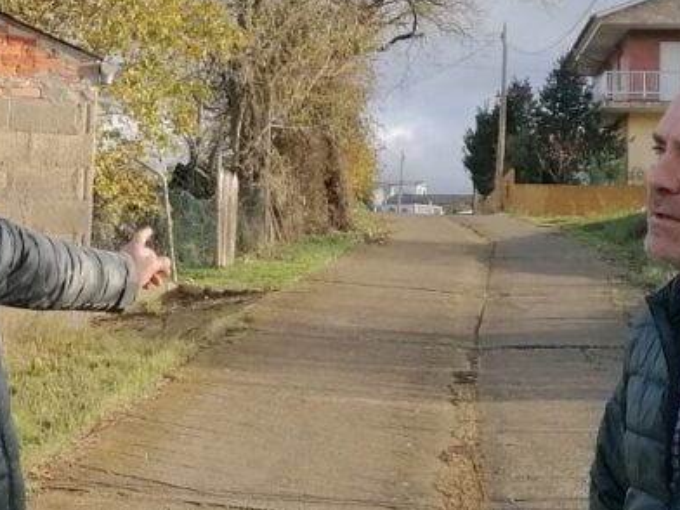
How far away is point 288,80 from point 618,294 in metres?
11.6

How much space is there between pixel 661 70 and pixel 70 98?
42.7 m

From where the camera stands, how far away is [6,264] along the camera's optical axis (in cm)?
284

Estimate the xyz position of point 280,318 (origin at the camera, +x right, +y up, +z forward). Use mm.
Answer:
(-597, -625, 13919)

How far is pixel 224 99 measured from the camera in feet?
86.1

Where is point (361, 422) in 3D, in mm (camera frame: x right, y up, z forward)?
(128, -1064, 9000)

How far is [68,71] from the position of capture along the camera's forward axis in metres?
11.3

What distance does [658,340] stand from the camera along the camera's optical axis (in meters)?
2.52

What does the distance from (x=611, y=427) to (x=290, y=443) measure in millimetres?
5631

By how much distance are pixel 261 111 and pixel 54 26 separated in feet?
29.6

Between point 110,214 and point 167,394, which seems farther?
point 110,214

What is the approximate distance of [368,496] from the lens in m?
7.16

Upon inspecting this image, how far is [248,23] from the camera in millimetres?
26369

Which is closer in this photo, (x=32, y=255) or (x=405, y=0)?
(x=32, y=255)

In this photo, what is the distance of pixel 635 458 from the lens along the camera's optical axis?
2.46m

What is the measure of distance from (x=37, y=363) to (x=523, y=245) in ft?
53.1

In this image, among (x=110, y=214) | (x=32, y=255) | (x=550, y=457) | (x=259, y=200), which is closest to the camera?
(x=32, y=255)

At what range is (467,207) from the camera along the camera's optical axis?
2578 inches

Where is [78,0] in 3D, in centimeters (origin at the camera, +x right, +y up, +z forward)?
(-326, 320, 1738)

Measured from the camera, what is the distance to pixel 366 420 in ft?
29.8

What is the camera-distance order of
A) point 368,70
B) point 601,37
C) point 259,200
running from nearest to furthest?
point 259,200 → point 368,70 → point 601,37

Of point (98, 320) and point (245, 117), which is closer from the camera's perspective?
point (98, 320)

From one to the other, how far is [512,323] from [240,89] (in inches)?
517
